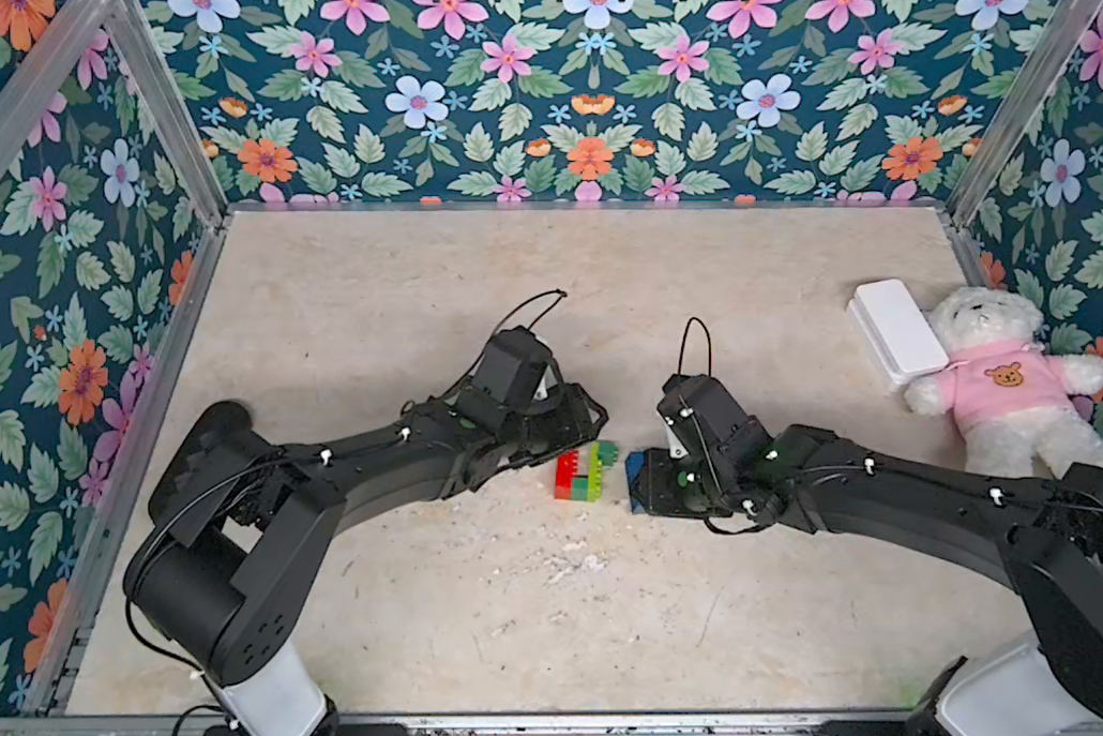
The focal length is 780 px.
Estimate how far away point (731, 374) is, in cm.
104.1
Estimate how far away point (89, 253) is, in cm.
96.0
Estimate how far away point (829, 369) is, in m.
1.040
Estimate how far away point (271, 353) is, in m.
1.067
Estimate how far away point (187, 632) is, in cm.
45.9
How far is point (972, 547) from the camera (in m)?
0.506
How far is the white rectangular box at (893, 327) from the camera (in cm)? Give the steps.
Opposite edges: (866, 281), (920, 373)
Physical size ≈ 13.9 cm
Size in pixels = √((920 - 866)² + (373 - 281)²) = 107 px
Distance from the camera = focal length × physical size / size in pixels = 780 × 13.9 / 107 = 101.3 cm
